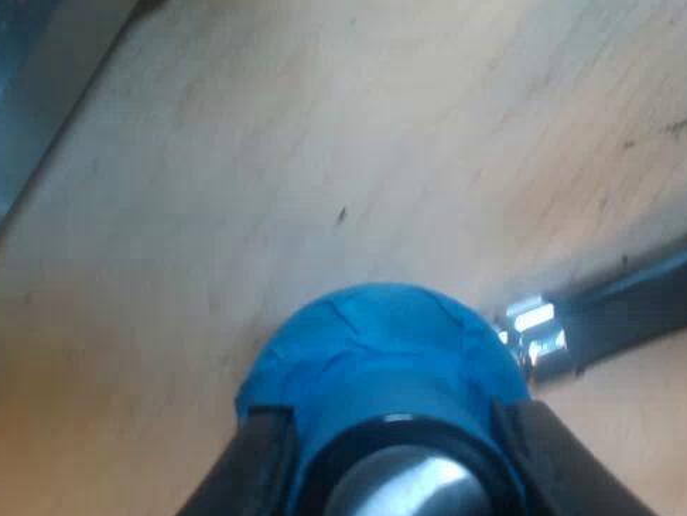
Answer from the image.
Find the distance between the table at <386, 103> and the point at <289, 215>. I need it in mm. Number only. 44
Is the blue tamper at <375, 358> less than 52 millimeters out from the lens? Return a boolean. False
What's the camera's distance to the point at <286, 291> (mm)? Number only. 241
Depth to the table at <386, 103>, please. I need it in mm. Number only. 253
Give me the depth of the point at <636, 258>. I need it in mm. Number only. 252
